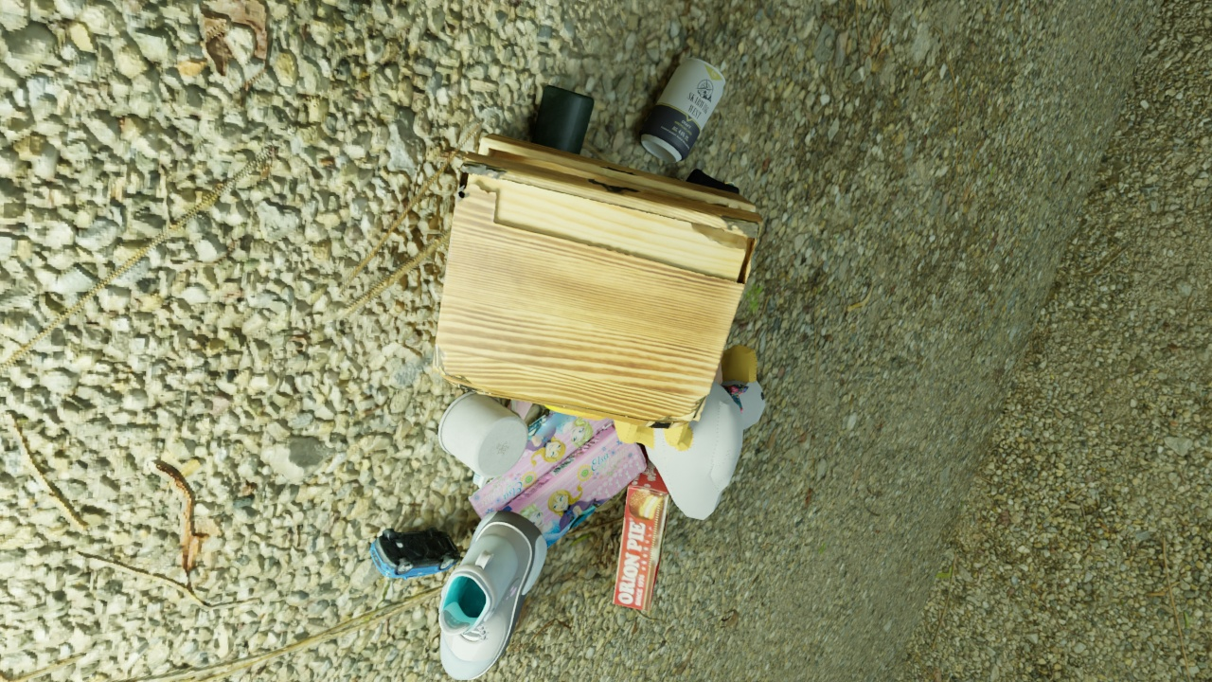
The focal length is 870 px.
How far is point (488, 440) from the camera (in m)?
0.97
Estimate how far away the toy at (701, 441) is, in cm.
118.1
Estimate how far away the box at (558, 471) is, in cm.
112.9
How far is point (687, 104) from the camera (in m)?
1.02
